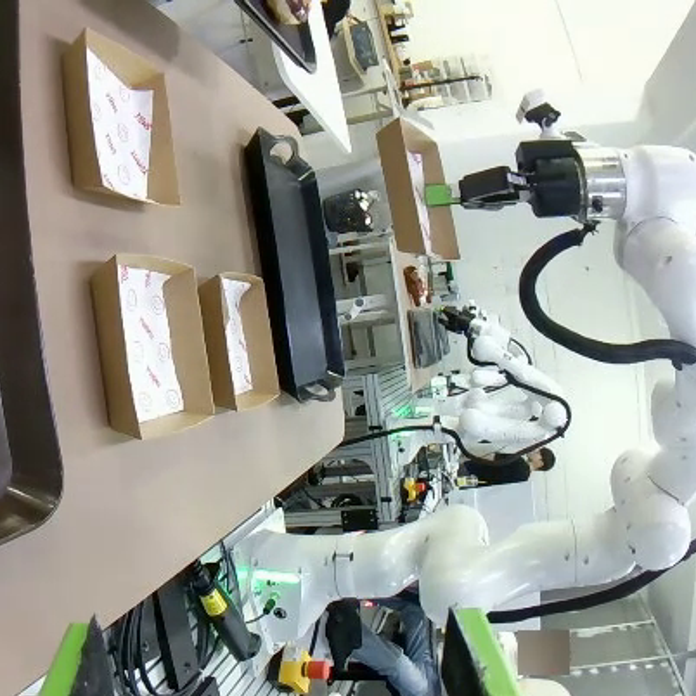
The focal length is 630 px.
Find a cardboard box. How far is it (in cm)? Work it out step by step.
Position in the image: (253, 307)
Opposite edges: (228, 272), (248, 407)
Size in the image = sqrt((248 - 228)**2 + (407 - 272)**2) = 136 px
Real size ~ 15.6 cm
Distance = focal length * real size / size in the image = 630 * 15.6 / 136 = 72.3 cm
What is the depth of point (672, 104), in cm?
283.1
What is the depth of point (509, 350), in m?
2.675
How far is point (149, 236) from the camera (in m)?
0.555
